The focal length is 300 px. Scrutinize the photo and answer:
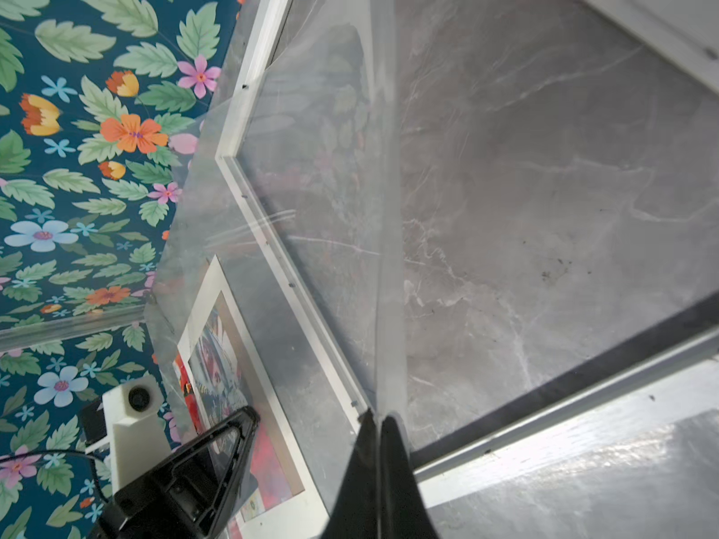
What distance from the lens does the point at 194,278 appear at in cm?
59.2

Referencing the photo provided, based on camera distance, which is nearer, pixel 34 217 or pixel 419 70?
pixel 419 70

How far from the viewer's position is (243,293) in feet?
1.525

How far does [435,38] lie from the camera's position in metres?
0.213

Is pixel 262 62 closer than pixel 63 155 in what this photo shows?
Yes

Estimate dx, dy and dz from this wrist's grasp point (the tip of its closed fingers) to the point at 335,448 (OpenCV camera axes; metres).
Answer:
(-0.031, 0.146, 0.262)

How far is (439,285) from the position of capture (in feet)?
0.776

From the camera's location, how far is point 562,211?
17.4 centimetres

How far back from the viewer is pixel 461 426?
9.41 inches

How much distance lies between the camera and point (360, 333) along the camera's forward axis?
30.5 centimetres

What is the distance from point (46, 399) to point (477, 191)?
1.039 m

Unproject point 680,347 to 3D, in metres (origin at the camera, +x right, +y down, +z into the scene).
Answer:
(0.157, 0.036, 0.139)

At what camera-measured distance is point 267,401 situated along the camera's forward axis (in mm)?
452

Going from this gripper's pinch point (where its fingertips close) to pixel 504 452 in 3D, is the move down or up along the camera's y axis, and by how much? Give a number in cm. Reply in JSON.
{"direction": "down", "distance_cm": 6.3}

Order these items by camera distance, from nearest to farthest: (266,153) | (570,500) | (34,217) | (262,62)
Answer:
(570,500), (262,62), (266,153), (34,217)

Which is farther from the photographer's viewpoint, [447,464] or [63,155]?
[63,155]

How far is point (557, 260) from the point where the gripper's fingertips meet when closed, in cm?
15.3

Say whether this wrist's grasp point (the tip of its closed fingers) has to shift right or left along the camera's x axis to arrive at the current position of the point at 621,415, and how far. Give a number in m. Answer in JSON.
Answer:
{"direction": "right", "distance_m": 0.129}

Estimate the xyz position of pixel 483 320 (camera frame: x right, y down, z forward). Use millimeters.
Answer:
(91, 34, 215)

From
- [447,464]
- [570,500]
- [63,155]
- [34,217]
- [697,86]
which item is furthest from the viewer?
[34,217]

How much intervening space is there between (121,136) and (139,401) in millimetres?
414

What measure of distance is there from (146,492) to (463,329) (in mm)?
251

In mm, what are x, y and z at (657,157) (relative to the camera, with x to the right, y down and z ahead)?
(150, -53, 142)

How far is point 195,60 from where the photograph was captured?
44.0cm

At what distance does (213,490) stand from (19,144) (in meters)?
0.517

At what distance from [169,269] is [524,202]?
0.722 m

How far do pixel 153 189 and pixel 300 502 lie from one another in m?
0.563
